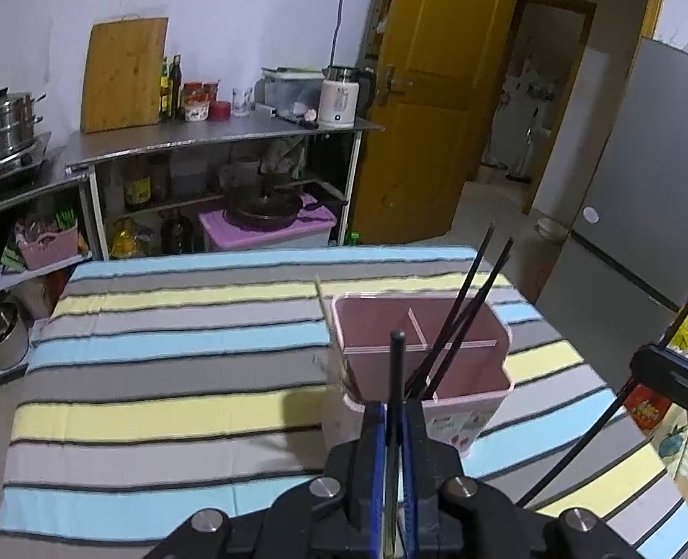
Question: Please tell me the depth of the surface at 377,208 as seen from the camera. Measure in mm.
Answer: 1853 mm

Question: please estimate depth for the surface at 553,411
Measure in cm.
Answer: 39.0 cm

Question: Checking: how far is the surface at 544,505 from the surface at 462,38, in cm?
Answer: 189.6 cm

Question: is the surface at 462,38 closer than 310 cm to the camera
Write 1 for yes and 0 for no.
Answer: 1

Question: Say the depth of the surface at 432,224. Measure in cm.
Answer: 223.0 cm

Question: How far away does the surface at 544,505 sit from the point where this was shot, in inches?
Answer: 11.6 in

